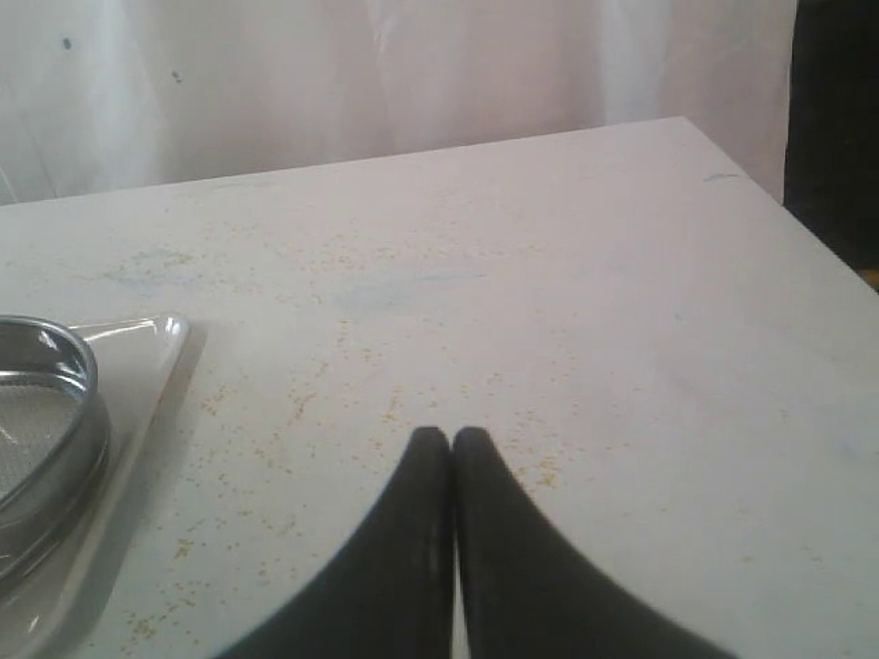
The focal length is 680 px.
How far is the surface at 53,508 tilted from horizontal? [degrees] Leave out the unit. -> 71
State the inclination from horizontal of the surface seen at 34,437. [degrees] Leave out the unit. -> 1
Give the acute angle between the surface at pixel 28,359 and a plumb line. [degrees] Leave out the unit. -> 1
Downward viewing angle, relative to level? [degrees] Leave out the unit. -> 35
